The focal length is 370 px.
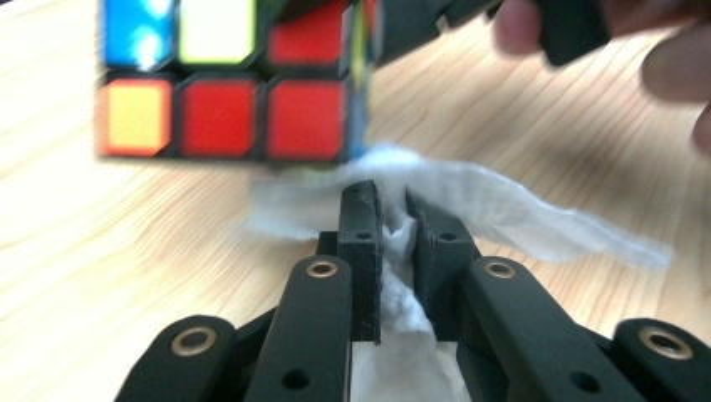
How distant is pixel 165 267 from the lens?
14.3cm

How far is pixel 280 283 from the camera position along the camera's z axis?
13.6 centimetres

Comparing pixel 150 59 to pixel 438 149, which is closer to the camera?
pixel 150 59

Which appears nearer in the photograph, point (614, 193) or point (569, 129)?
point (614, 193)

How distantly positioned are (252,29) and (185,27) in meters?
0.014

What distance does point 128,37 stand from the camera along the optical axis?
7.5cm

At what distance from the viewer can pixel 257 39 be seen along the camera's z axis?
0.240 feet

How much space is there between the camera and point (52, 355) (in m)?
0.126

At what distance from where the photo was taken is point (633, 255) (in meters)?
0.133

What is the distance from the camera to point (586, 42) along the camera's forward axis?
108 mm

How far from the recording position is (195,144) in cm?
7.7

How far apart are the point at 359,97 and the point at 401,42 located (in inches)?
2.26

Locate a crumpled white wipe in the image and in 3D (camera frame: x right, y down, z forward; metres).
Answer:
(468, 208), at (0.033, 0.002, 0.106)

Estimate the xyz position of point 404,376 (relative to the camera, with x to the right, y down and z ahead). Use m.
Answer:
(0.011, 0.040, 0.084)

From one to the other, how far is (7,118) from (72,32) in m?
0.091

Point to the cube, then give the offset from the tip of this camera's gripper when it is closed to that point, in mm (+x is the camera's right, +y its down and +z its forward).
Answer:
(227, 82), offset (-36, -32, -39)

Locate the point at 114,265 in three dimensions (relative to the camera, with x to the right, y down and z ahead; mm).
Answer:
(-97, 26, 145)
